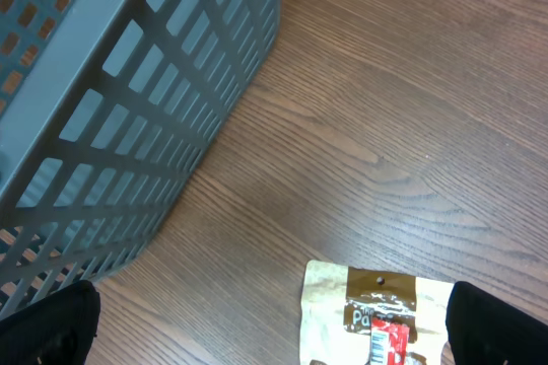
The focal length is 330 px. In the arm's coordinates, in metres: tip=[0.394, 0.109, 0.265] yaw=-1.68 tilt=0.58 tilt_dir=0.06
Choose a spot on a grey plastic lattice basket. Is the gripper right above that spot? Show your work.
Grey plastic lattice basket: pixel (113, 77)
Spot straight below the gripper: (295, 241)
Error right in the picture ~ -0.077 m
Error up in the picture ~ 0.088 m
Picture right, in the arm's axes = (cos(yaw), sin(yaw)) = (cos(-1.68), sin(-1.68)) = (-0.109, -0.994)
Picture up, in the arm's axes = (-sin(yaw), cos(yaw)) = (0.994, -0.109)
Move = error right * picture right + error up * picture up = -0.077 * (-0.109, -0.994) + 0.088 * (0.994, -0.109) = (0.096, 0.067) m
New position = tip + move = (0.394, 0.109) + (0.096, 0.067) = (0.490, 0.176) m
Distance to move = sqrt(0.096**2 + 0.067**2) = 0.117 m
Lined up (within 0.02 m)? 0.117 >= 0.02, so no
